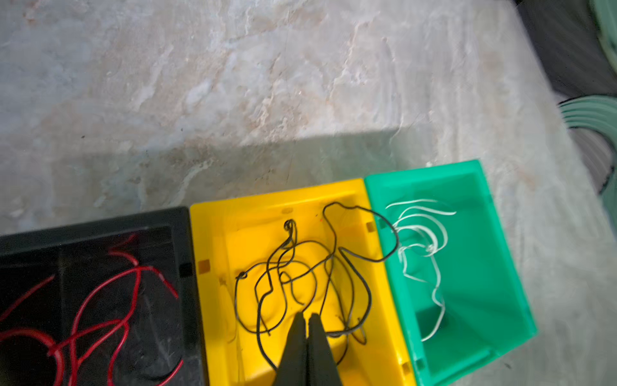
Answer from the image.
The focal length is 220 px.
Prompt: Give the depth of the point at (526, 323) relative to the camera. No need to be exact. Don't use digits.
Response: Seven inches

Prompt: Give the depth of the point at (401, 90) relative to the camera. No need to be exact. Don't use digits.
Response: Twelve inches

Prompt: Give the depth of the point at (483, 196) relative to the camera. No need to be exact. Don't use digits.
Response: Seven inches

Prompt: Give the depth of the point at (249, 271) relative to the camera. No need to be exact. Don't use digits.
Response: Eight inches

